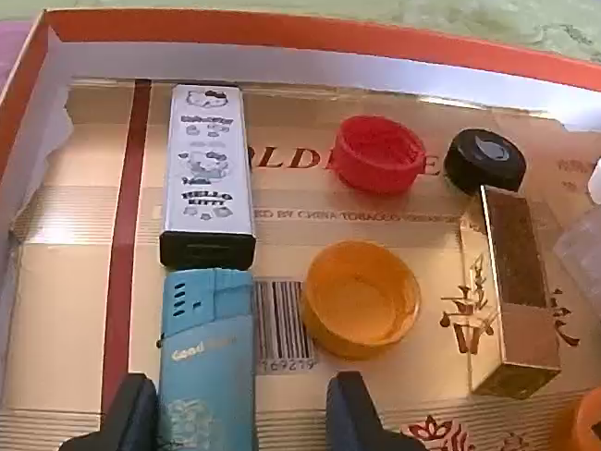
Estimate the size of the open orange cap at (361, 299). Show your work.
Physical size ≈ 3.1 cm
Opposite edges: (361, 240), (361, 360)
Size in pixels = 360 - 240 = 120 px
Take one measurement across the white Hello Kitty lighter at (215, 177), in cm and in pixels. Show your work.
Physical size ≈ 2.3 cm
Opposite edges: (166, 177), (248, 177)
Size in pixels = 248 - 166 = 82 px
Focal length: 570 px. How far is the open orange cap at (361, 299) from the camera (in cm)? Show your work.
Distance = focal length · physical size / size in pixels = 570 · 3.1 / 120 = 14.7 cm
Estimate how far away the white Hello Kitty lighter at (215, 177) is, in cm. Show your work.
Distance = focal length · physical size / size in pixels = 570 · 2.3 / 82 = 16.0 cm
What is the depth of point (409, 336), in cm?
14.7
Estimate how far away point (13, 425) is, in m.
0.121
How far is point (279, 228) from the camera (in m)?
0.168
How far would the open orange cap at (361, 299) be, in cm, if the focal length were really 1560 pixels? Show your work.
Distance = focal length · physical size / size in pixels = 1560 · 3.1 / 120 = 40.3 cm
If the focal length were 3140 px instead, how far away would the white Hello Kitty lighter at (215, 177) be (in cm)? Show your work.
Distance = focal length · physical size / size in pixels = 3140 · 2.3 / 82 = 88.1 cm
